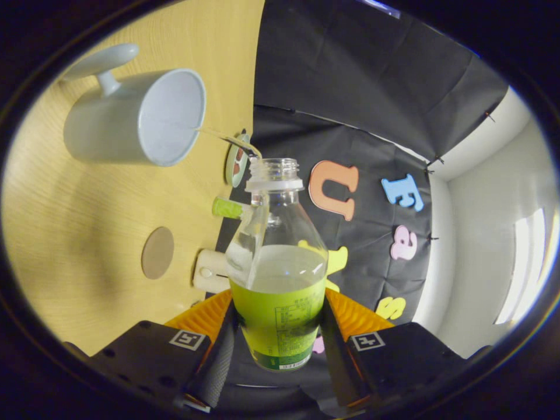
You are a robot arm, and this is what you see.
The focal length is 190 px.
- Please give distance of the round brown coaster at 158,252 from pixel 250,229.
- 11.4 inches or so.
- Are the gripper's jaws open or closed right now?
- Closed around a bottle
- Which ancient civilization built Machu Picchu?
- The Inca
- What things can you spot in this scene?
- I can see a plastic bottle, a pale mug, a round brown disc, a wooden tabletop, a dark backdrop with colorful letters, and a gripper.
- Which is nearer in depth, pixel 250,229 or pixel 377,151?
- pixel 250,229
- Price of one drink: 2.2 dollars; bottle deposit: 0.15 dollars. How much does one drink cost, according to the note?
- One drink costs 2.2 dollars.
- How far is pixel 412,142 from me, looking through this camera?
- About 40.3 inches.
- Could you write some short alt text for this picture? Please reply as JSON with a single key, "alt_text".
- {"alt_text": "A gripper holds a clear plastic bottle with a green label near a pale mug, with colorful letters on a dark backdrop."}
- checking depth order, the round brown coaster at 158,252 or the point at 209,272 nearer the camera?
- The round brown coaster, it seems.
